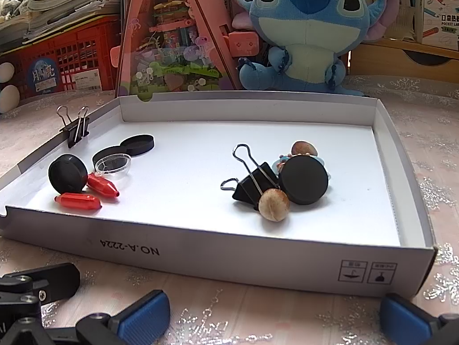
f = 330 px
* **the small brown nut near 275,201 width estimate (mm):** 18
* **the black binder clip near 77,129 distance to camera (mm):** 280
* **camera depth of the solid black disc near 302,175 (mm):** 214
